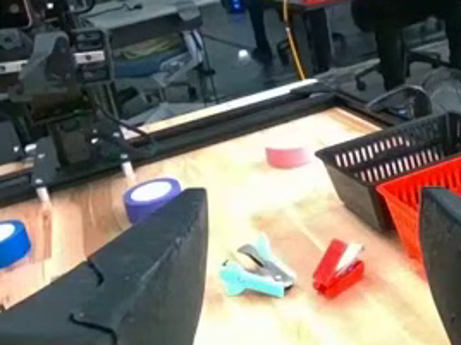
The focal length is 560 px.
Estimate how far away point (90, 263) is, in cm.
7.5
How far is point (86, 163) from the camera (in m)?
0.717
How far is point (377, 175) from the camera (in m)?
0.546
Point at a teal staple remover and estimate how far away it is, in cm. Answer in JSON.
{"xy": [267, 278], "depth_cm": 42.5}
